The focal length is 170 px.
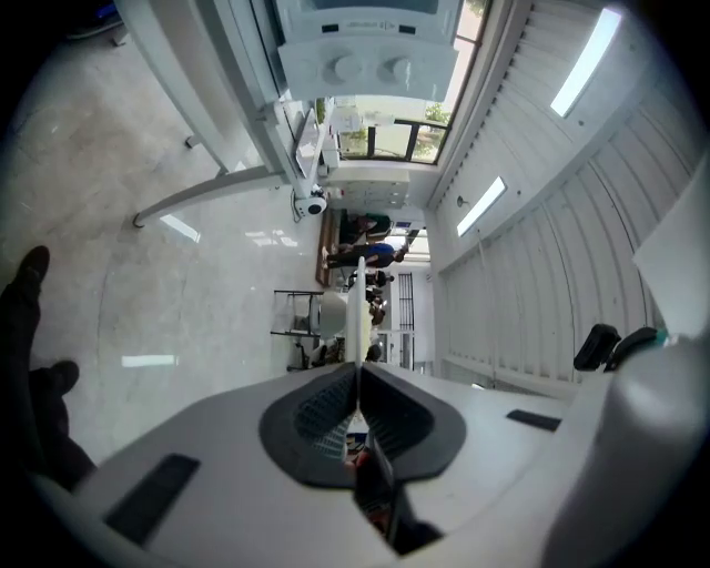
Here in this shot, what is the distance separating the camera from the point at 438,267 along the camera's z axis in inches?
128.04

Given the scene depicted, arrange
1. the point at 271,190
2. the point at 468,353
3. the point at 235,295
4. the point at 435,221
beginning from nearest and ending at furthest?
1. the point at 235,295
2. the point at 271,190
3. the point at 468,353
4. the point at 435,221

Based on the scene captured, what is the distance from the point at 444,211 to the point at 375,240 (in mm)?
1710

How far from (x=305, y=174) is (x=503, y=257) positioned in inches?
93.27

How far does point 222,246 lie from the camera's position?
0.77 meters

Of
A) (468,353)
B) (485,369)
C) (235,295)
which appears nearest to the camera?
(235,295)

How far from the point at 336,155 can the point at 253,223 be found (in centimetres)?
215.4

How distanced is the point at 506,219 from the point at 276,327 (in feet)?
8.45

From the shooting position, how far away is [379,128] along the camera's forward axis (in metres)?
2.18

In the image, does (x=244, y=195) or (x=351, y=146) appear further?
(x=351, y=146)

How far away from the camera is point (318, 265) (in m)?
2.60

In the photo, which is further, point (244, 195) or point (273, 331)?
point (273, 331)

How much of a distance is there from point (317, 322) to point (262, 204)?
1067 millimetres

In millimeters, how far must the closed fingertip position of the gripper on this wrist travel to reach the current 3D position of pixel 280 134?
300

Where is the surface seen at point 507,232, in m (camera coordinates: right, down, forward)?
(1.813, -0.585, 1.574)

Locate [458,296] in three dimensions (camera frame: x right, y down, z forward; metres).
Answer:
(1.811, 0.288, 2.714)

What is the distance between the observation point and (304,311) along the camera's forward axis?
2.03 metres

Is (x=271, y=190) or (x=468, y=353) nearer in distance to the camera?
(x=271, y=190)

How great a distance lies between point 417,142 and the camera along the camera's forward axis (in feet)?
7.76

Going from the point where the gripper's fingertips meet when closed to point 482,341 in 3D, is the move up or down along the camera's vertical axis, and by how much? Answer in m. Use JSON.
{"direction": "down", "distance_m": 0.819}

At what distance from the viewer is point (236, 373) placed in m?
0.83

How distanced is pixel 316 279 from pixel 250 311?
155.4 centimetres

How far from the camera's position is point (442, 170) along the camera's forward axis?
2.67 meters

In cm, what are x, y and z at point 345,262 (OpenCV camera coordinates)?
(-19.2, -29.7, 266.4)

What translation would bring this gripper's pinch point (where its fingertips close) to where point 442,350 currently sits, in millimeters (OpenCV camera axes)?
(1630, 1293, 2785)

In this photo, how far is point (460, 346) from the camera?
250.4 cm

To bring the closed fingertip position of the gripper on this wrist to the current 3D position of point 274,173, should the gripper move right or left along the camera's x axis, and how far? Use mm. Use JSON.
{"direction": "left", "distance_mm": 165}
